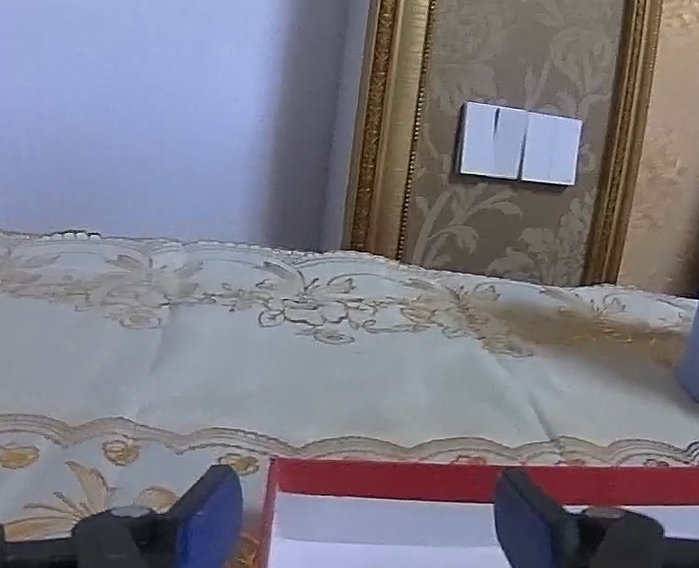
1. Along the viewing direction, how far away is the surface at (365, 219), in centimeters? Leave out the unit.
84.0
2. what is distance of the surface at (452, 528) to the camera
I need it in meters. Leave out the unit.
0.252
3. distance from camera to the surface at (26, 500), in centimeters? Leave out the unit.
24.6
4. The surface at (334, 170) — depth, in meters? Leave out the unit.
0.872
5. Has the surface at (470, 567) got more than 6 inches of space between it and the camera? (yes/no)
yes
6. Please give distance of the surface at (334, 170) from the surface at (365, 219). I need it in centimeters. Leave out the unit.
8.0
